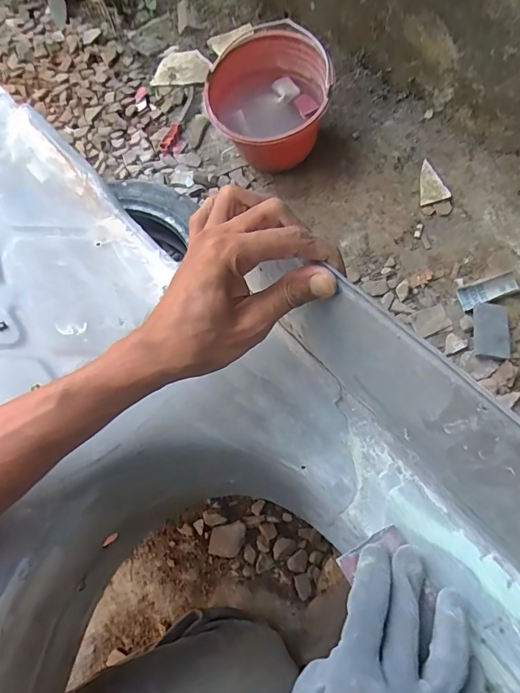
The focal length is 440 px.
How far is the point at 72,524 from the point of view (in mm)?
353

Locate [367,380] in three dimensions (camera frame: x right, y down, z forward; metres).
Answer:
(0.082, 0.026, 0.334)

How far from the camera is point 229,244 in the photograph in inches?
10.71

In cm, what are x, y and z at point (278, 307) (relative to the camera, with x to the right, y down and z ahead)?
(1.3, -2.7, 29.5)

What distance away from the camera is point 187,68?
1.068m

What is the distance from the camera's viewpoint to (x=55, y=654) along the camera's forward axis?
0.387 m

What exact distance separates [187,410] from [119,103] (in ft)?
3.289

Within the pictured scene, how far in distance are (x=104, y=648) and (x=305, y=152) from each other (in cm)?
94.2

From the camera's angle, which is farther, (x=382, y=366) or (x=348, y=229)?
(x=348, y=229)

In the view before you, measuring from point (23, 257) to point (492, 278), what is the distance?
2.449ft

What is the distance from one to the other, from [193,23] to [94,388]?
1262 millimetres

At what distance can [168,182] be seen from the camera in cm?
96.8

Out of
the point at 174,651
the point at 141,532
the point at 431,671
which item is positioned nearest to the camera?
the point at 431,671

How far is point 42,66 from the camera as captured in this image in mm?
1163

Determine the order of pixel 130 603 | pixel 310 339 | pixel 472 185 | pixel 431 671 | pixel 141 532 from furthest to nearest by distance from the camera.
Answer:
1. pixel 472 185
2. pixel 130 603
3. pixel 141 532
4. pixel 310 339
5. pixel 431 671

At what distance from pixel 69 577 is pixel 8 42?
1.399 meters

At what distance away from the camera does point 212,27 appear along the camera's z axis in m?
1.141

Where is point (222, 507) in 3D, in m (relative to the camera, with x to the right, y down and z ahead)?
(-0.059, 0.255, 0.693)

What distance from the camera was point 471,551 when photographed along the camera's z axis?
0.334 metres

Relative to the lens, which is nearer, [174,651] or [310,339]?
[310,339]

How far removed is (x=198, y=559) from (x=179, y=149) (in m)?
0.854

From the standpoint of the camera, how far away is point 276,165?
0.927 meters

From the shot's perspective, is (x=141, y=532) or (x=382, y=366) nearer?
(x=382, y=366)
